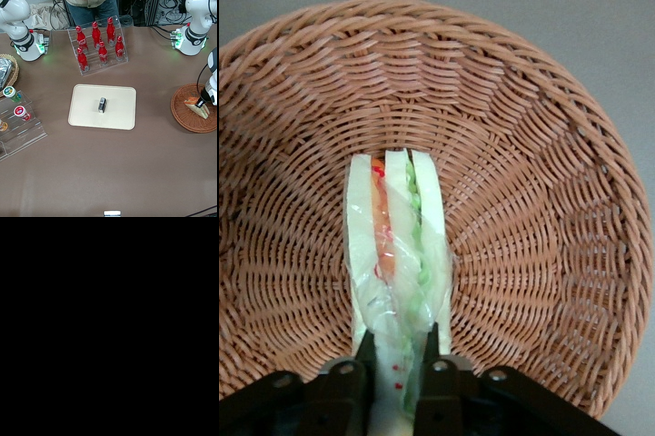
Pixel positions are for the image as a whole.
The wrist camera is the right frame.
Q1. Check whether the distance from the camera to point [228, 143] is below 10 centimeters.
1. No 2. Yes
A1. 1.

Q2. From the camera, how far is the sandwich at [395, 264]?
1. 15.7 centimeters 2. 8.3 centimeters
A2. 1.

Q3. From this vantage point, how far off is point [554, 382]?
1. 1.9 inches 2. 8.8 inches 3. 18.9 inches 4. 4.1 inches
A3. 2.

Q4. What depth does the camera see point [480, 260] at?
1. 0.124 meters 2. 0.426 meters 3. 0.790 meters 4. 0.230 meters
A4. 4.

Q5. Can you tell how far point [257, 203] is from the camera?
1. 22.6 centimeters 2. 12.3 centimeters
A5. 1.

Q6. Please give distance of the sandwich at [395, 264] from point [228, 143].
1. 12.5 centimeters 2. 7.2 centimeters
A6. 1.

